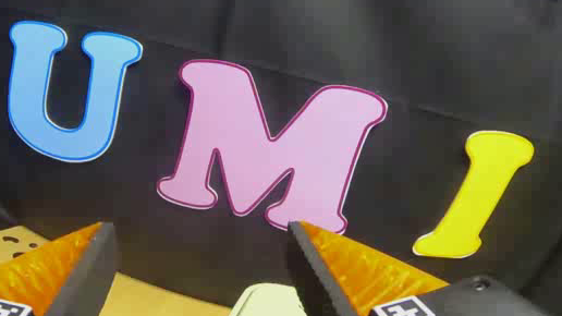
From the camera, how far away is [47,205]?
27.19 inches

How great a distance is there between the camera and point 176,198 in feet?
2.033

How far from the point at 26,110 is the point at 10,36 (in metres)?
0.186

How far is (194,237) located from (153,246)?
0.113 meters

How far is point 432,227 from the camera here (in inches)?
23.45

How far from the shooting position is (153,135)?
58.7 cm

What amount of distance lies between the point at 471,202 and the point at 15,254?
98.1cm

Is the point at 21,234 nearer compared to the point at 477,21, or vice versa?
the point at 477,21

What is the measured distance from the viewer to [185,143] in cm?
58.4

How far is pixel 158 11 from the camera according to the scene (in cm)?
53.0

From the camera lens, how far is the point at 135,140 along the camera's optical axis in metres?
0.592

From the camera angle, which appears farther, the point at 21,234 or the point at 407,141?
the point at 21,234

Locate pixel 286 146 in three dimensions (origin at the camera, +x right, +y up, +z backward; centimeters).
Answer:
(1.0, 2.0, -56.9)

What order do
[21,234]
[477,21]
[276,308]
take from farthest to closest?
[21,234], [477,21], [276,308]

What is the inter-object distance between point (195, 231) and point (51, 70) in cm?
45.5

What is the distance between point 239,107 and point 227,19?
16.9cm

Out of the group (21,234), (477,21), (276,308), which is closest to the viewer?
(276,308)

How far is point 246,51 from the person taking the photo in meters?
0.542

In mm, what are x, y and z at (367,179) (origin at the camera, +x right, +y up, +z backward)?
(145, -45, -577)

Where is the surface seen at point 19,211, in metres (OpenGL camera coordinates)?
(-0.663, -0.208, -0.732)

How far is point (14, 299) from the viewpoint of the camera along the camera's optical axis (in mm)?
76

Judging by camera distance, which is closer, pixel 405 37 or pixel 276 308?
pixel 276 308

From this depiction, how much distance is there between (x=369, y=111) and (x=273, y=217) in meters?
0.256
